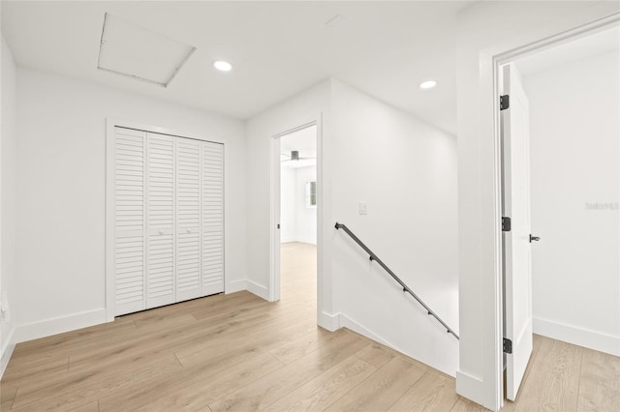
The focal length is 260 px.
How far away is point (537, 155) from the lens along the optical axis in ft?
8.09

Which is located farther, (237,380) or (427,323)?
(427,323)

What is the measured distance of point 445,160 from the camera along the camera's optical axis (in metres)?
4.54

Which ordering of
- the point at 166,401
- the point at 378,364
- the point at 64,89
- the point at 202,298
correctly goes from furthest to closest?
the point at 202,298 > the point at 64,89 > the point at 378,364 > the point at 166,401

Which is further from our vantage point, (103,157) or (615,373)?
(103,157)

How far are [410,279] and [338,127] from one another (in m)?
2.31

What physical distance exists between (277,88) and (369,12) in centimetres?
132

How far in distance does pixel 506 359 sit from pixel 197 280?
10.6ft

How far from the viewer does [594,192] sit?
7.18ft

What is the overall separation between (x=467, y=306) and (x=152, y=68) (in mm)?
3196

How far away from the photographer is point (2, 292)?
1897 mm

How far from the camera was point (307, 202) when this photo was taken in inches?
351

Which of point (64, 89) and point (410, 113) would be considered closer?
point (64, 89)

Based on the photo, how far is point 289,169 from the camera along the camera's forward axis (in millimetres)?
9250

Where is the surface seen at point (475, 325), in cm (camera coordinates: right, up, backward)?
(99, -72, -159)

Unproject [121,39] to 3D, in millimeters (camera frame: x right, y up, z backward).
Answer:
(-1452, 1287, -2035)

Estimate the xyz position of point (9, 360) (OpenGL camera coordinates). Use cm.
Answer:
(-233, -120, -205)

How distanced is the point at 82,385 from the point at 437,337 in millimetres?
3829

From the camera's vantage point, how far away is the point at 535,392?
5.40 ft

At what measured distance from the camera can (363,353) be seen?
6.93ft

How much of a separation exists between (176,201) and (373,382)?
9.36 feet

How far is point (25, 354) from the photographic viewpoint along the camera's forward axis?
2135 millimetres

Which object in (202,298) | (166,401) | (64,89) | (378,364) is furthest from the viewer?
(202,298)
